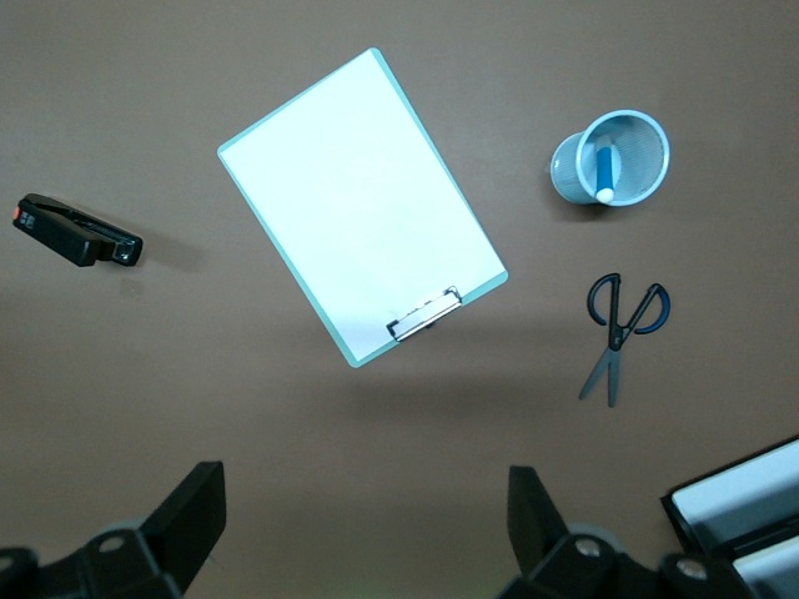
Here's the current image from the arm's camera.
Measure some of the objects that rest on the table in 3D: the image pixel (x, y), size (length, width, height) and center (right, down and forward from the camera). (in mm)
1. black stapler: [83, 238]; [126, 39, 89]; [-369, -78, 543] mm

